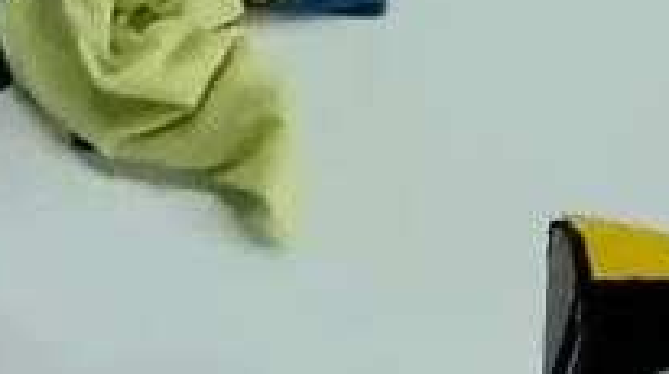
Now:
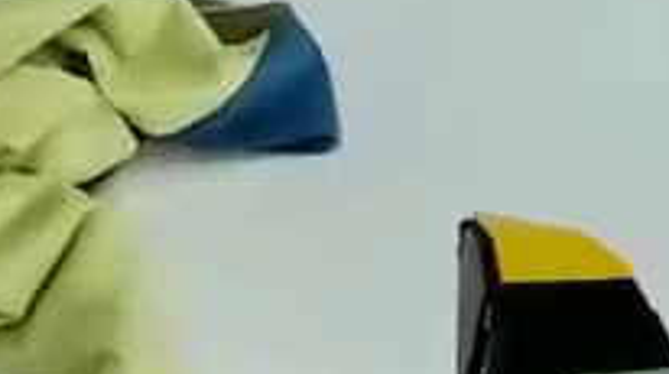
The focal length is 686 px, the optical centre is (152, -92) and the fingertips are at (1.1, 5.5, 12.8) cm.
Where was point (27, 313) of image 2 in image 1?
[198, 107]
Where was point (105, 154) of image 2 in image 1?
[228, 9]
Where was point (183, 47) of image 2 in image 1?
out of view
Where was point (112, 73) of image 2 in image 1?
out of view
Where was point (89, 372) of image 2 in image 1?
[251, 141]
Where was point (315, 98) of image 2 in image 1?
out of view
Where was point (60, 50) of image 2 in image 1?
out of view
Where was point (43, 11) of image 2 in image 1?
out of view
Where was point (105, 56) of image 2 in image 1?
out of view
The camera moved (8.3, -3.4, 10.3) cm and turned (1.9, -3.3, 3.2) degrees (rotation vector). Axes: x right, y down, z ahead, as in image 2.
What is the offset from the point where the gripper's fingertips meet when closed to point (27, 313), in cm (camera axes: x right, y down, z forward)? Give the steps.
In image 1: (198, 107)
Lens distortion: too large to triangulate
Depth ≈ 19.2 cm
Right of the camera ≈ -4.0 cm
Down from the camera ≈ 13.1 cm
Offset = (right, down, depth) − fingertips = (-4.0, 13.1, 19.2) − (1.1, 5.5, 12.8) = (-5.1, 7.6, 6.4) cm
Between the fingers? no
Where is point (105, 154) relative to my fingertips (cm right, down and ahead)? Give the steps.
In image 1: (228, 9)
Lens distortion: small
With the camera's turn undone = (228, 9) rotated by (-1.9, 3.3, -3.2) degrees = (275, 28)
Parallax in x = 275 − 105 = 170 px
Pixels from centre = 275 − 152 = 123 px
Depth = (focal length × move right − pixels from centre × move ahead) / parallax = (686 × 8.3 − 123 × 10.3) / 170 = (5693.8 − 1266.9) / 170 = 4426.9 / 170 = 26.0 cm
Right of the camera ≈ -1.9 cm
Down from the camera ≈ 9.8 cm
Offset = (right, down, depth) − fingertips = (-1.9, 9.8, 26.0) − (1.1, 5.5, 12.8) = (-3.0, 4.3, 13.2) cm
Between the fingers? no
